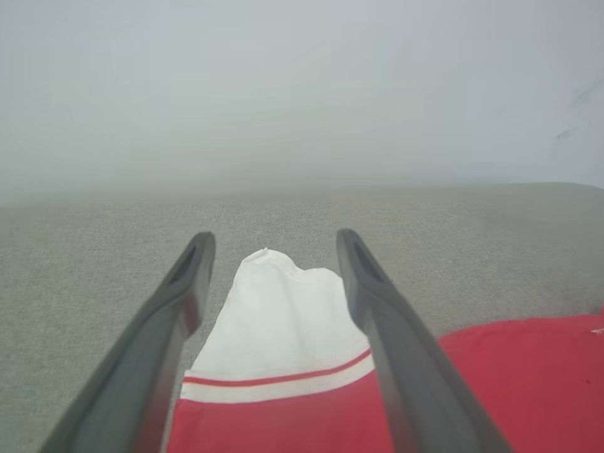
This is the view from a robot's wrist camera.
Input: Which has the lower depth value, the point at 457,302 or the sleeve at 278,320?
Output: The sleeve at 278,320.
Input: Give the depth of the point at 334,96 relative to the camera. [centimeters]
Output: 49.8 centimeters.
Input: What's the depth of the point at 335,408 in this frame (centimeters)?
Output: 21.1 centimeters.
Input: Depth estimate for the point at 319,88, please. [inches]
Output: 19.1 inches.
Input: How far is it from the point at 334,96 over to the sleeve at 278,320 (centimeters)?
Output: 38.4 centimeters.
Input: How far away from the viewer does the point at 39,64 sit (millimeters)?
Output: 377 millimeters.
